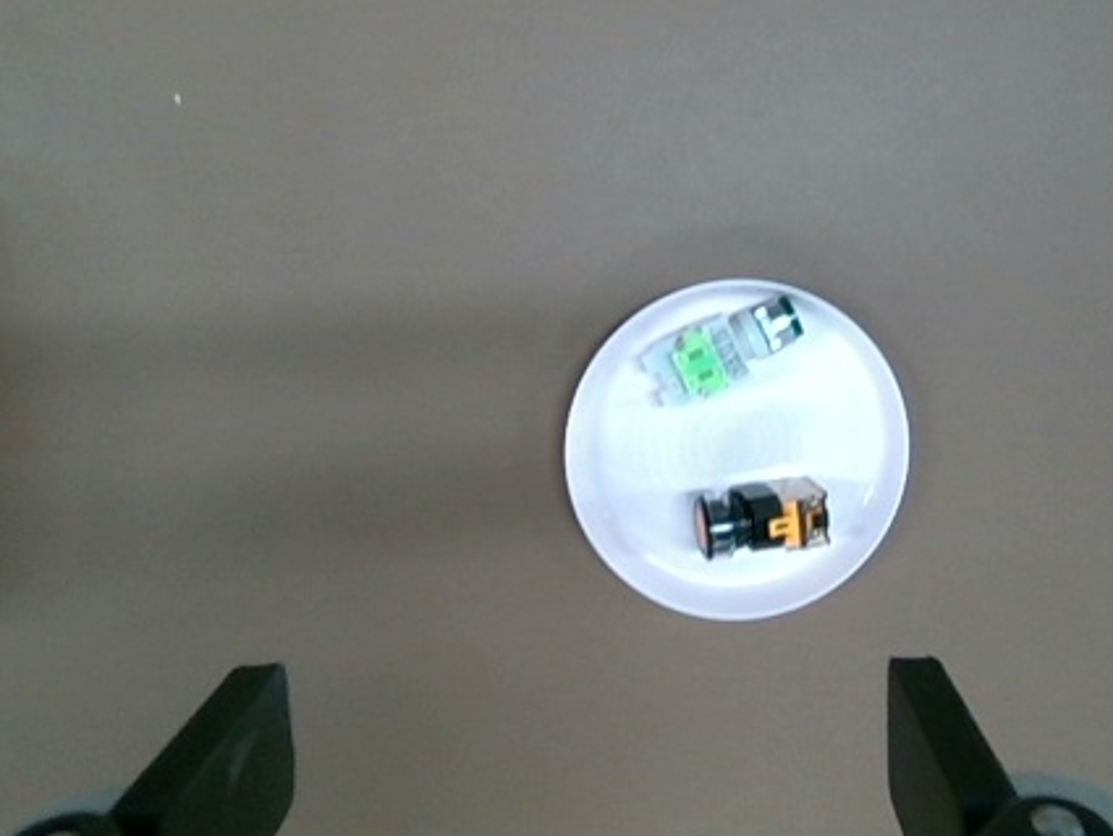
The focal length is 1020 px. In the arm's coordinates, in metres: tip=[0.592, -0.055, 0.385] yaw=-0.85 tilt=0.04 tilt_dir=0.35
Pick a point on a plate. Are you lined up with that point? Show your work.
Plate: at (815, 412)
Going straight down, the gripper lands at: (618, 366)
Offset right in the image ≈ 0.107 m
Offset up in the image ≈ -0.029 m
Image right, in the arm's axes = (cos(yaw), sin(yaw)) = (cos(-0.85), sin(-0.85)) = (0.660, -0.751)
Image up, in the arm's axes = (-sin(yaw), cos(yaw)) = (0.751, 0.660)
Move = offset right · image right + offset up · image up = 0.107 · (0.660, -0.751) + (-0.029) · (0.751, 0.660) = (0.049, -0.099) m
Goal = tip + move = (0.592, -0.055) + (0.049, -0.099) = (0.641, -0.154) m
Distance to move = √(0.049² + (-0.099)²) = 0.110 m
Lined up (within 0.02 m)? 0.110 ≥ 0.02, so no
